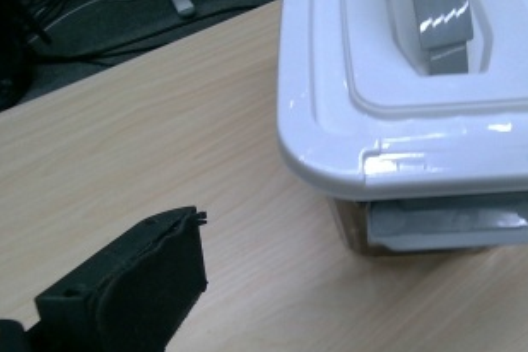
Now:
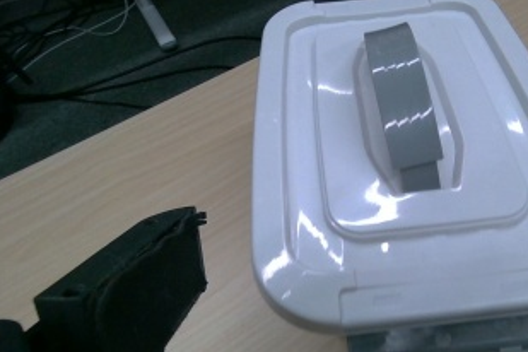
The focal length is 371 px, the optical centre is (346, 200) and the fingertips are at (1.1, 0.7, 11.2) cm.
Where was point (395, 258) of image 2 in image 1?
[419, 132]
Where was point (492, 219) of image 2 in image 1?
[521, 100]
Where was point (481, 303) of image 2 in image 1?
[505, 169]
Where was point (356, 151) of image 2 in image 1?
[383, 40]
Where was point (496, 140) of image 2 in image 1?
[526, 28]
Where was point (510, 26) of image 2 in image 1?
out of view
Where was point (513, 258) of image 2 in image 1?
out of view
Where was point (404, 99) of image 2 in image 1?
out of view
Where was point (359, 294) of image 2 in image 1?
[383, 158]
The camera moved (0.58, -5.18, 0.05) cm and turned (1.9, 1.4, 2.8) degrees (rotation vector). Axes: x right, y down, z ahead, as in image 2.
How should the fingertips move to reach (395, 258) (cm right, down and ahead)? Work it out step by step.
Match in image 1: (419, 132)
Lens distortion: small
Corrected for the turn = (419, 132) rotated by (-1.9, -1.4, -2.8) degrees = (406, 142)
Shift in y = 142 - 258 = -116 px
Pixels from centre = 142 - 200 = -58 px
Depth = (focal length * move down - pixels from centre * move ahead) / shift = (371 * (-5.18) - (-58) * 0.05) / (-116) = (-1921.78 - (-2.9)) / (-116) = -1918.88 / (-116) = 16.5 cm
Right of the camera = (x - centre x) * depth / focal length = (395 - 346) * 16.5 / 371 = 2.2 cm
Down from the camera = (y - centre y) * depth / focal length = (258 - 200) * 16.5 / 371 = 2.6 cm
Offset = (right, down, depth) - fingertips = (2.2, 2.6, 16.5) - (1.1, 0.7, 11.2) = (1.1, 1.9, 5.3) cm
Between the fingers? no
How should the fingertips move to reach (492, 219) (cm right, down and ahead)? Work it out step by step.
Match in image 1: (521, 100)
Lens distortion: small
Corrected for the turn = (521, 100) rotated by (-1.9, -1.4, -2.8) degrees = (504, 106)
Shift in y = 106 - 219 = -113 px
Pixels from centre = 106 - 200 = -94 px
Depth = (focal length * move down - pixels from centre * move ahead) / shift = (371 * (-5.18) - (-94) * 0.05) / (-113) = (-1921.78 - (-4.7)) / (-113) = -1917.08 / (-113) = 17.0 cm
Right of the camera = (x - centre x) * depth / focal length = (492 - 346) * 17.0 / 371 = 6.7 cm
Down from the camera = (y - centre y) * depth / focal length = (219 - 200) * 17.0 / 371 = 0.9 cm
Offset = (right, down, depth) - fingertips = (6.7, 0.9, 17.0) - (1.1, 0.7, 11.2) = (5.6, 0.2, 5.8) cm
Between the fingers? no
